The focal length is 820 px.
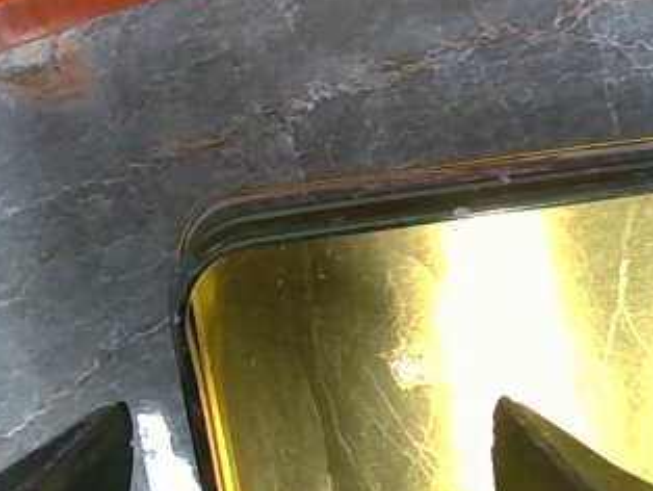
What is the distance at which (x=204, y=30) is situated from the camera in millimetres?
170

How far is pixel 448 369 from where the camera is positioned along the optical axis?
0.187m

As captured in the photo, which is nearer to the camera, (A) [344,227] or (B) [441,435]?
(A) [344,227]

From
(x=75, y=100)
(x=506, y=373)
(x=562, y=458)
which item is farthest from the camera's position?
(x=506, y=373)

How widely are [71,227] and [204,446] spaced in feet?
0.206

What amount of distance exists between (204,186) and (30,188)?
3.6cm

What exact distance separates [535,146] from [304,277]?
0.193ft

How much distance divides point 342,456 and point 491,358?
0.137 feet

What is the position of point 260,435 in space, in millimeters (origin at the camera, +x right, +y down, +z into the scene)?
(-15, 44, 184)

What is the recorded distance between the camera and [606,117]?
0.185 meters

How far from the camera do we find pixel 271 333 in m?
0.180

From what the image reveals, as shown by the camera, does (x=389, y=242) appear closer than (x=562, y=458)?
No

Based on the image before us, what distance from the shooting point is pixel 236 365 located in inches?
7.09

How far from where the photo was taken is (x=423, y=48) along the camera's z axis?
17.7 cm

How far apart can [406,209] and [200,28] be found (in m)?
0.066

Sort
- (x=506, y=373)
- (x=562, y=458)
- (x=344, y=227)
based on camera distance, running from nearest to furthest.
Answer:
(x=562, y=458) → (x=344, y=227) → (x=506, y=373)

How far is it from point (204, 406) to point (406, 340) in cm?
6.3

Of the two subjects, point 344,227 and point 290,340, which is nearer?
point 344,227

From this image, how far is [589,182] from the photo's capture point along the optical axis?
134mm

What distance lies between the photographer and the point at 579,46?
181mm

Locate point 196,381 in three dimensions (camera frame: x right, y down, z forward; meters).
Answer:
(-0.022, 0.023, 0.134)

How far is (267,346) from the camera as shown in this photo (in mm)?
180

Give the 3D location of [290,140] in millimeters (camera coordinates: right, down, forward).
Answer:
(-8, -22, 176)
